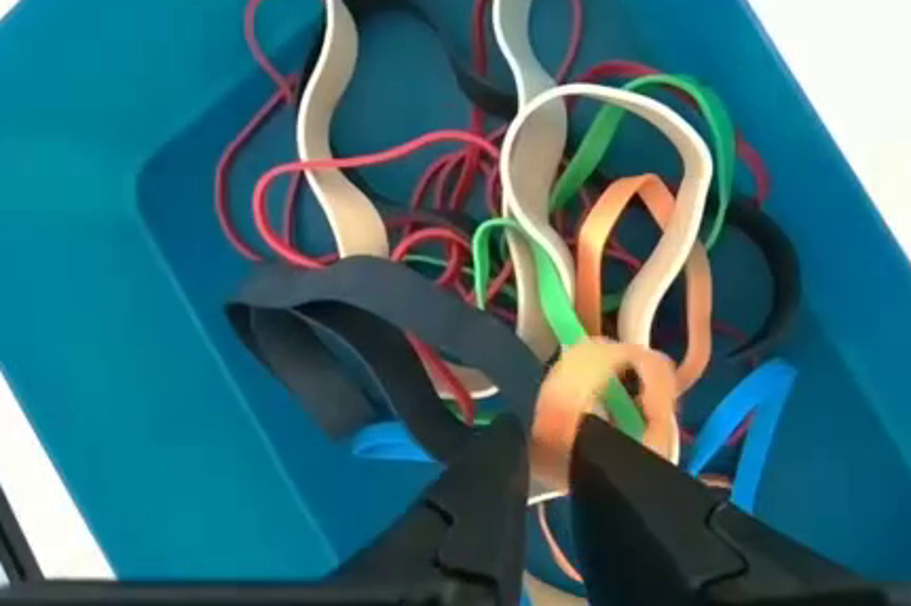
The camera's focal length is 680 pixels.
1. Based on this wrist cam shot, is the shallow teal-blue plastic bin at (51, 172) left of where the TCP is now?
yes
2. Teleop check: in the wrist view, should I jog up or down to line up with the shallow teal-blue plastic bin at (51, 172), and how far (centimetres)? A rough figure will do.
up by 3 centimeters
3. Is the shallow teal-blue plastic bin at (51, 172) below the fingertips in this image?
no
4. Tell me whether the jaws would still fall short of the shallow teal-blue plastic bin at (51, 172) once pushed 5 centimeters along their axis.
yes
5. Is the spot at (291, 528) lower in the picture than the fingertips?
yes
